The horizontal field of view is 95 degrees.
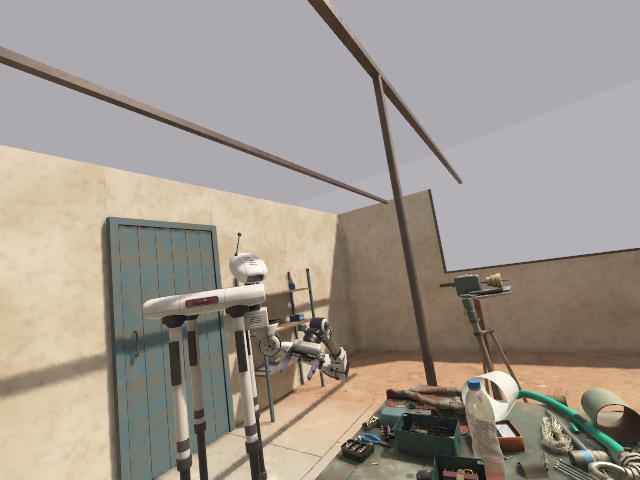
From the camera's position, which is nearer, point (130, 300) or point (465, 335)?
point (130, 300)

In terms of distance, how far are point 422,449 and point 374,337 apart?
4.390 m

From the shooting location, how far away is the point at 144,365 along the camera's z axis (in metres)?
2.347

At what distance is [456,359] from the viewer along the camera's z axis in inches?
157.38

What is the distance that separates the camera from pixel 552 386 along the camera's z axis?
9.317 ft

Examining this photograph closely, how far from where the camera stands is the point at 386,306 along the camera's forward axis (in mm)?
4998

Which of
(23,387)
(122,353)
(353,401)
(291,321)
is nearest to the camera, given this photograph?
(23,387)

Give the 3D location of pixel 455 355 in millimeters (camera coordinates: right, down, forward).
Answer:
(1929, 1645, 4171)

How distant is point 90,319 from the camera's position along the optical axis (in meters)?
2.152

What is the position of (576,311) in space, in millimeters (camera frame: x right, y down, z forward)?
(3188, 889, 3641)

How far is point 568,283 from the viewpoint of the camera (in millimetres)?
3692

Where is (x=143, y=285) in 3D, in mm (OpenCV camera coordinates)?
(-1479, 381, 2454)

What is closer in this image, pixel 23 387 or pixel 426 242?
pixel 23 387

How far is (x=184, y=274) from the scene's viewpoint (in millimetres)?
2773

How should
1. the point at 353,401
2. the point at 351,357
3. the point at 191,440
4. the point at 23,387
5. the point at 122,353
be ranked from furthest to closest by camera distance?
the point at 351,357 → the point at 353,401 → the point at 191,440 → the point at 122,353 → the point at 23,387

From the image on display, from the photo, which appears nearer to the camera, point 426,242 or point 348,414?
point 348,414

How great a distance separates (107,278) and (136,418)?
1093 millimetres

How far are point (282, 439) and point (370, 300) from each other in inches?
115.91

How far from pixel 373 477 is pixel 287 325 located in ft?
8.924

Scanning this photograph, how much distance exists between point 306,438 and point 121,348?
1682mm

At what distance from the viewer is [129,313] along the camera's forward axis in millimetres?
2329

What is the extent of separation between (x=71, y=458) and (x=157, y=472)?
24.87 inches

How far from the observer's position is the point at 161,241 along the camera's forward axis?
2651 millimetres
